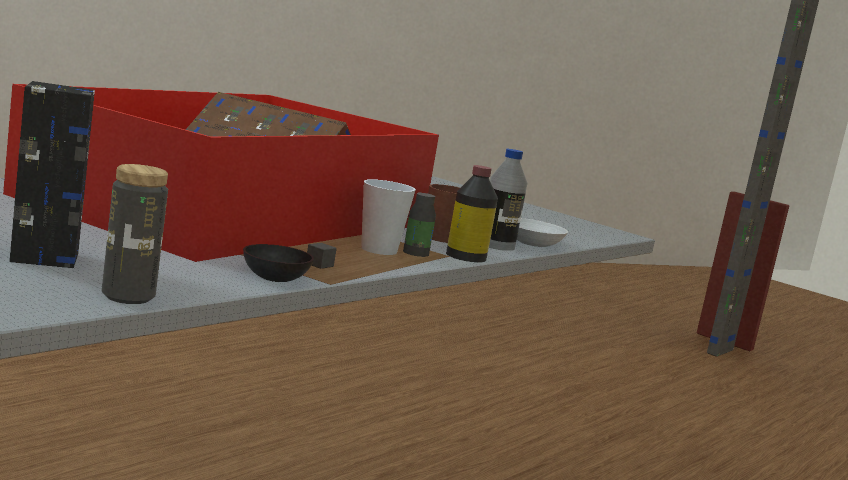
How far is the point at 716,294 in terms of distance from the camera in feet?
13.698

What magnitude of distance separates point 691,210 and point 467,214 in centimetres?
418.2

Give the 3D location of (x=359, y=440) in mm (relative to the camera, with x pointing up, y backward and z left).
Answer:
(-516, -2605, 166)

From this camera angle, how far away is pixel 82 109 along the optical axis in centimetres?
119.4

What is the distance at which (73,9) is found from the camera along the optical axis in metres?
3.749

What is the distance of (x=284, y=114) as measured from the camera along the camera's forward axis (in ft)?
5.576

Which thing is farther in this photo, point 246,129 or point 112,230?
point 246,129

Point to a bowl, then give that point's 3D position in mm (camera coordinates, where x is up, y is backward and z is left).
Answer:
(274, 268), at (-37, -1302, 192)

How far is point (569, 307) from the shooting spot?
430.8cm

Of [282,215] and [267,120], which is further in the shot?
[267,120]

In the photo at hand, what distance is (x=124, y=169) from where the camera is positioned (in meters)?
1.110

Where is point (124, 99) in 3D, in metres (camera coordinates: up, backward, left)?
(0.236, -1.702, 0.504)

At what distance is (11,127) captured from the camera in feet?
5.003

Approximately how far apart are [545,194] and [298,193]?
142.49 inches

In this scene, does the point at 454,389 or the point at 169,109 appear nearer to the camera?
the point at 169,109

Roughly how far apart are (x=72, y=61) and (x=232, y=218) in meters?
2.692

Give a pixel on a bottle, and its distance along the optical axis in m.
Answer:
(509, 201), 1.754 m

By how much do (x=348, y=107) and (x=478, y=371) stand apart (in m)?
1.574

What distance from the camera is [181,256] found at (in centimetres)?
137.1
